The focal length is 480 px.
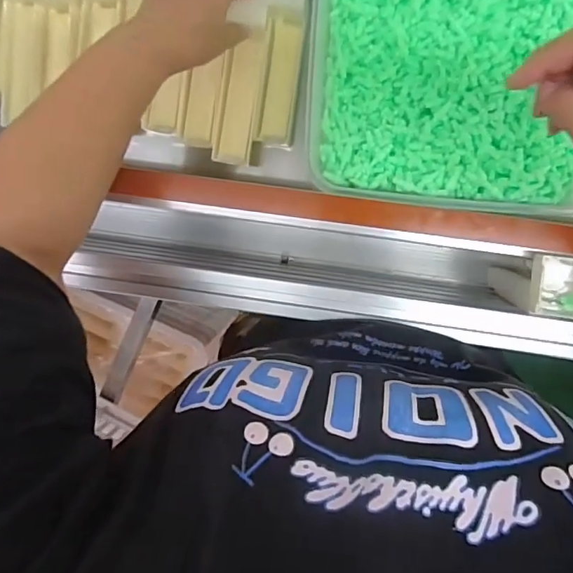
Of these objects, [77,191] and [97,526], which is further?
[77,191]

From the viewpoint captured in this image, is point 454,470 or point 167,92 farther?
point 167,92

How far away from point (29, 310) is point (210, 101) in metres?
0.28

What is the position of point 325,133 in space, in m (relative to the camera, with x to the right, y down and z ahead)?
(0.036, -0.139, 0.418)

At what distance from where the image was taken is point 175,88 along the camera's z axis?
44.2 centimetres

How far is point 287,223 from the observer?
398mm

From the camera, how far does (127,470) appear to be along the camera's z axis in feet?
0.73

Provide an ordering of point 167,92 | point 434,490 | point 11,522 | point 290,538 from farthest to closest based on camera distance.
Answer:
point 167,92, point 434,490, point 290,538, point 11,522

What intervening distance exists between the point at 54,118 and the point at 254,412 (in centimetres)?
20.5

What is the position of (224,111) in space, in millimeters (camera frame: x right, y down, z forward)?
(-58, -168, 446)

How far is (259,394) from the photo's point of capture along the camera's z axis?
260mm

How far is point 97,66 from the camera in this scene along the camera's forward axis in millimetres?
299

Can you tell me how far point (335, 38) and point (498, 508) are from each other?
0.39 metres

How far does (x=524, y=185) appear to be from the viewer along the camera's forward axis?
14.68 inches

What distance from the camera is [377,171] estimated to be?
41.2cm

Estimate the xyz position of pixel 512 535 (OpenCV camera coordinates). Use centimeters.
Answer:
(9.9, 10.7, 21.2)

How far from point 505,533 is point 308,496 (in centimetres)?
8.7

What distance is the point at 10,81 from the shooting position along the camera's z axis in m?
0.47

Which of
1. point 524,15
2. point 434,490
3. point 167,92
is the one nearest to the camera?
point 434,490

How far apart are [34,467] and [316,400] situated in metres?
0.13

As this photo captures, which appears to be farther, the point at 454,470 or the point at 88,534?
the point at 454,470

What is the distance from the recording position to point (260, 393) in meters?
0.26

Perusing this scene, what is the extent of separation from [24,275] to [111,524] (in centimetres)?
13.6
